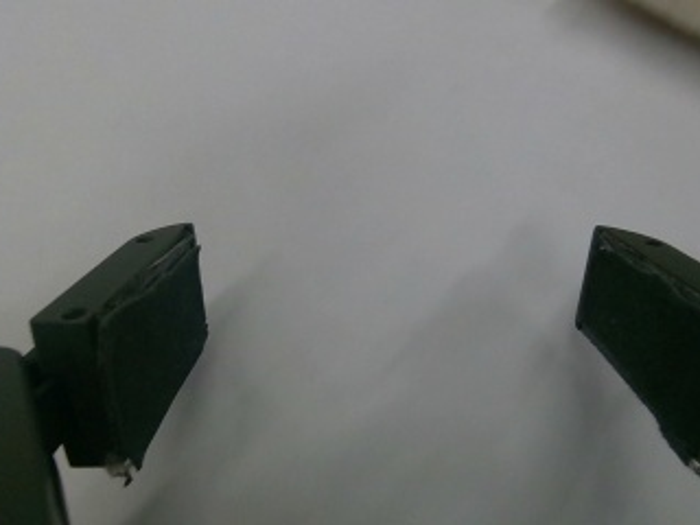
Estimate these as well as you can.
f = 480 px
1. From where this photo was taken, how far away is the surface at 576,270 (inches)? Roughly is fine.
Roughly 5 inches
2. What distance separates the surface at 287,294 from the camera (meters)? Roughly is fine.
Roughly 0.11 meters
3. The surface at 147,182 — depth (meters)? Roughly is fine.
Roughly 0.13 meters
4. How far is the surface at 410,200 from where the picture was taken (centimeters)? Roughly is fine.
Roughly 12 centimeters
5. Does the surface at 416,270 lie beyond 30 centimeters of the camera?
No
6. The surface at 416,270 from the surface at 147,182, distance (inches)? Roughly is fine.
Roughly 3 inches
